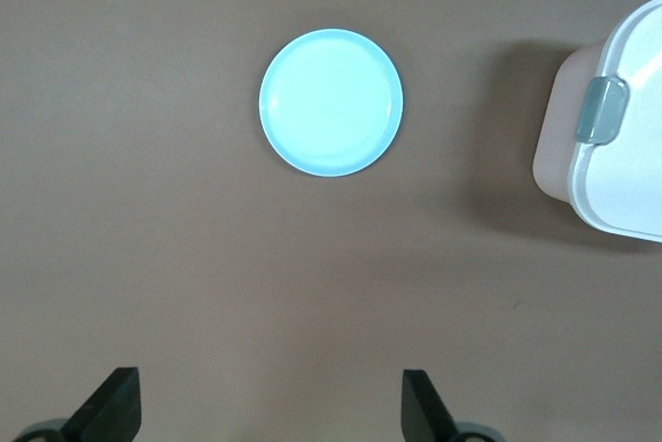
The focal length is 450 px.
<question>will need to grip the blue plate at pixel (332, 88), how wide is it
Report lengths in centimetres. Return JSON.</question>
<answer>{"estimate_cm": 18.5}</answer>
